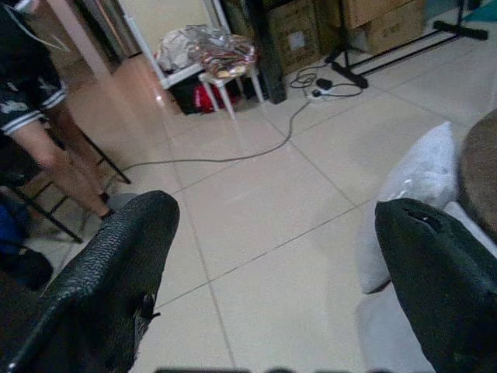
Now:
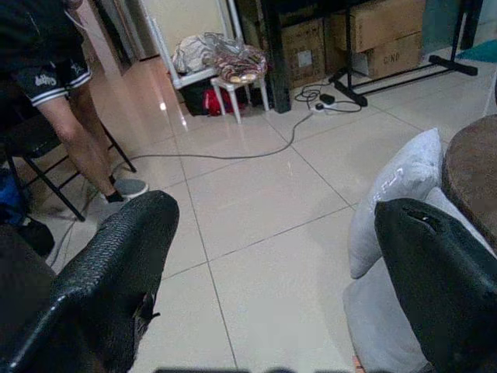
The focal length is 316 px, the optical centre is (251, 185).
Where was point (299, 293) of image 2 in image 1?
[307, 314]
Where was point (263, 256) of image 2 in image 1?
[267, 272]
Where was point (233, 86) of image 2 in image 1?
[222, 81]
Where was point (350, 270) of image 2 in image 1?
[360, 283]
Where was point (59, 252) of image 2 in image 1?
hidden
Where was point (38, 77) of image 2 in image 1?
[4, 104]
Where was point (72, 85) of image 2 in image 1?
[45, 105]
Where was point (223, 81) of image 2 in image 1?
[211, 77]
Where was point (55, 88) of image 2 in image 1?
[27, 112]
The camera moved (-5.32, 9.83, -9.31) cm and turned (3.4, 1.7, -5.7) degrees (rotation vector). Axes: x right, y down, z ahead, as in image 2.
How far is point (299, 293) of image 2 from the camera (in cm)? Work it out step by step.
In image 1: (307, 314)
Lens distortion: small
With the camera's turn undone = (307, 314) rotated by (-3.4, -1.7, 5.7) degrees = (284, 340)
Shift in y = 340 - 293 = 47 px
Pixels from centre = 340 - 185 = 155 px
Depth = (focal length · move down - pixels from centre · move ahead) / shift = (316 · 9.83 - 155 · (-9.31)) / 47 = (3106.28 - (-1443.05)) / 47 = 4549.33 / 47 = 96.8 cm
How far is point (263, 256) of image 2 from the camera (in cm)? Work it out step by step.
In image 1: (267, 272)
Lens distortion: small
With the camera's turn undone = (267, 272) rotated by (-3.4, -1.7, 5.7) degrees = (248, 293)
Shift in y = 293 - 256 = 37 px
Pixels from centre = 293 - 185 = 108 px
Depth = (focal length · move down - pixels from centre · move ahead) / shift = (316 · 9.83 - 108 · (-9.31)) / 37 = (3106.28 - (-1005.48)) / 37 = 4111.76 / 37 = 111.1 cm
